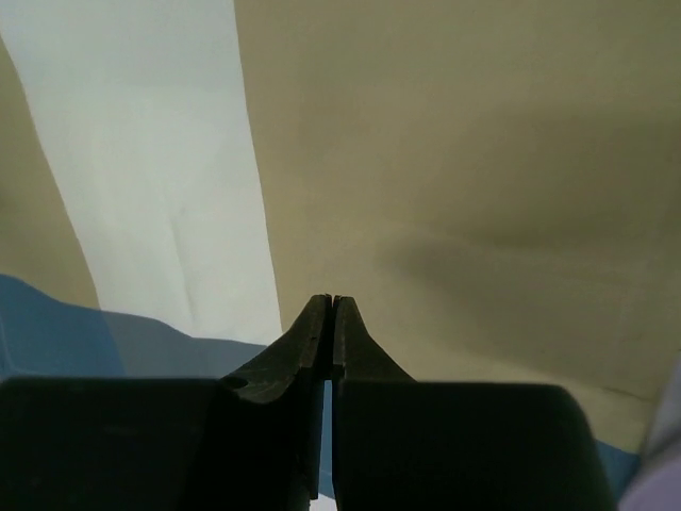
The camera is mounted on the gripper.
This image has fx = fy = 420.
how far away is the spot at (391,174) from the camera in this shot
17.2 cm.

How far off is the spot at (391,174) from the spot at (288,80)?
5.7 cm.

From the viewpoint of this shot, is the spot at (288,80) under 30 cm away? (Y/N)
Y.

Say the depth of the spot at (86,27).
19.8 cm.

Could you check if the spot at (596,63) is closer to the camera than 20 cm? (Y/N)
Y.

